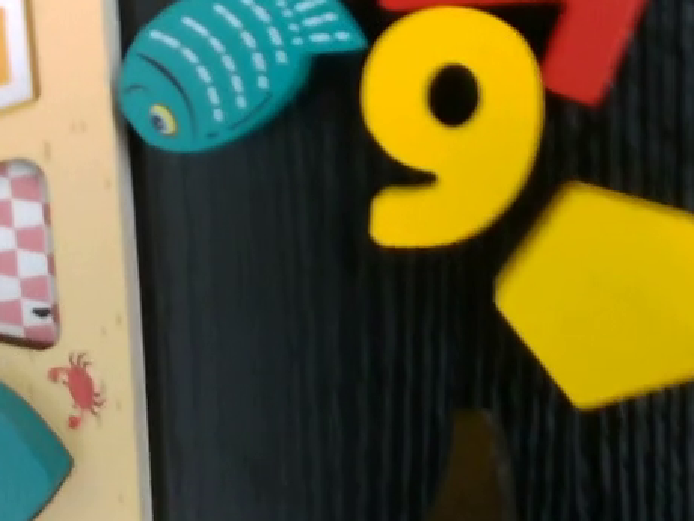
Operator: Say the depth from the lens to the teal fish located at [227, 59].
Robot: 5.7 inches
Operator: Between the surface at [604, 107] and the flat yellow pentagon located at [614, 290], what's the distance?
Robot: 1.2 inches
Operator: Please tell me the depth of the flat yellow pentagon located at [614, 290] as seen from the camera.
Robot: 5.6 inches
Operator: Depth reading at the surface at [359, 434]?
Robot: 6.5 inches
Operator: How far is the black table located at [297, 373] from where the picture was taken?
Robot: 6.5 inches
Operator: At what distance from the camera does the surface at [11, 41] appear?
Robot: 6.3 inches
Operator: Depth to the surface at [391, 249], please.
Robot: 6.3 inches
